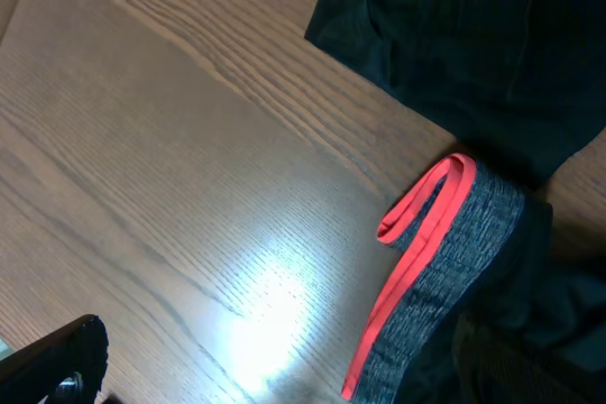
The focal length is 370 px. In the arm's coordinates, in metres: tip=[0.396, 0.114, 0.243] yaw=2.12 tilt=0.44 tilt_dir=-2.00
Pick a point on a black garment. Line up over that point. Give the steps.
Black garment: at (507, 67)
Where the gripper would land: (339, 213)
Gap right in the image ≈ 0.105 m
Gap up in the image ≈ 0.106 m
Image right, in the arm's axes = (cos(yaw), sin(yaw)) = (cos(2.12), sin(2.12)) = (-0.522, 0.853)
Image up, in the arm's axes = (-sin(yaw), cos(yaw)) = (-0.853, -0.522)
Move = gap right × image right + gap up × image up = 0.105 × (-0.522, 0.853) + 0.106 × (-0.853, -0.522) = (-0.145, 0.034) m
Target = tip + move = (0.396, 0.114) + (-0.145, 0.034) = (0.251, 0.148) m
Length of the move = √((-0.145)² + 0.034²) = 0.149 m
Lined up before moving (within 0.02 m)? 0.149 ≥ 0.02, so no
